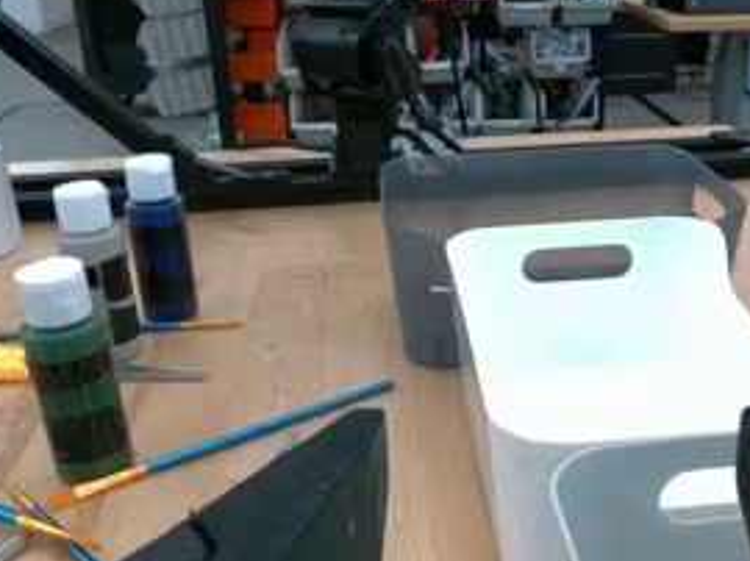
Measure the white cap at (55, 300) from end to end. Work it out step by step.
True size ≈ 2.9 cm
Endpoints: (45, 258), (61, 326)
Size in the image = √((61 − 45)² + (326 − 258)²) = 70 px
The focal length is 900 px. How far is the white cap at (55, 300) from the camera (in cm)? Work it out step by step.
Distance = focal length × true size / size in the image = 900 × 2.9 / 70 = 37.3 cm
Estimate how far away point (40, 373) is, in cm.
37.2
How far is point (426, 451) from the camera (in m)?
0.418
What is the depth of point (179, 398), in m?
0.464
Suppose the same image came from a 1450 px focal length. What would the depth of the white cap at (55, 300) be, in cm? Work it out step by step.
Distance = focal length × true size / size in the image = 1450 × 2.9 / 70 = 60.1 cm
